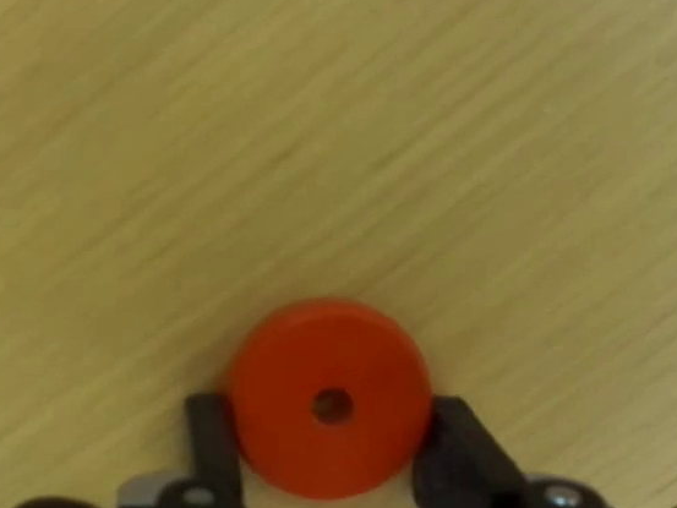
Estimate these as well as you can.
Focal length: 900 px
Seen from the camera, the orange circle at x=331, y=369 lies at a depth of 0.16m.
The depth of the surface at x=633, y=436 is 0.18m.
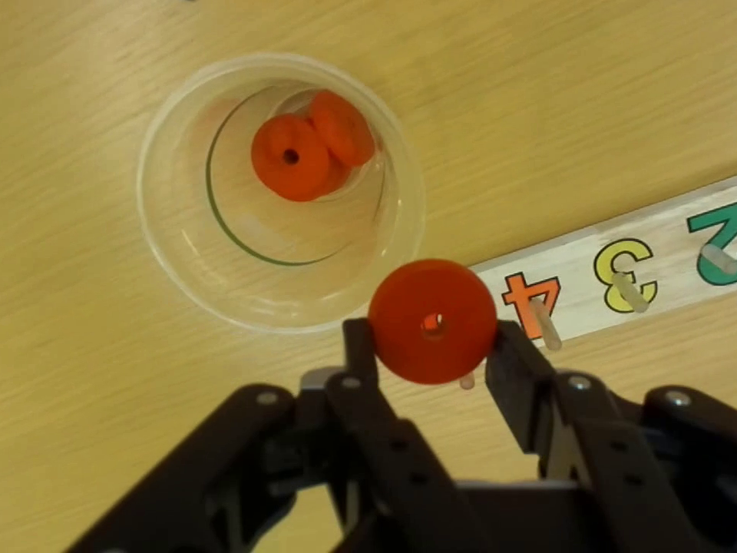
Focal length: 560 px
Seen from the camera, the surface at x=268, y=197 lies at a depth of 0.29m.
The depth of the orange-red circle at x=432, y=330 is 0.16m.
